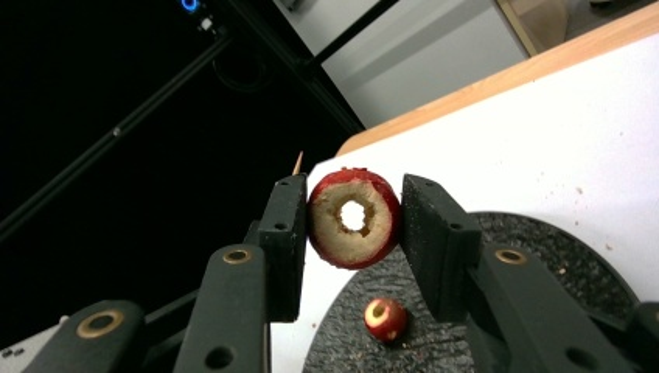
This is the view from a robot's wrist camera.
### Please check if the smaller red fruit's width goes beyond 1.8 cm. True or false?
True

